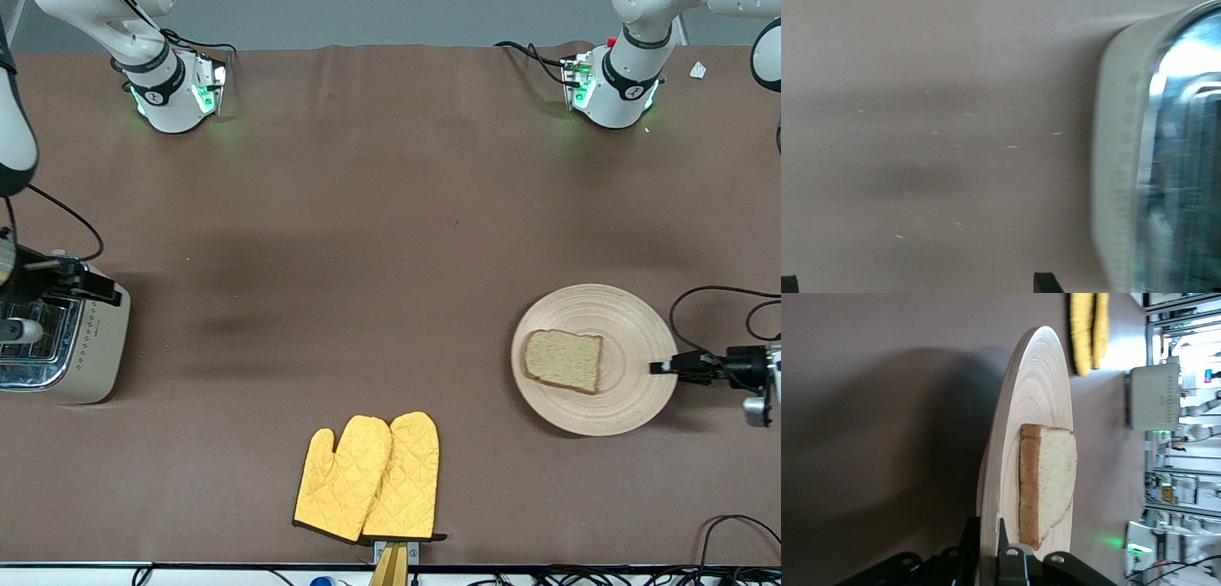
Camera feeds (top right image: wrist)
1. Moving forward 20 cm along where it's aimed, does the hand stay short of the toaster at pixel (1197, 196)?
Nope
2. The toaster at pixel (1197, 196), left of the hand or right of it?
Right
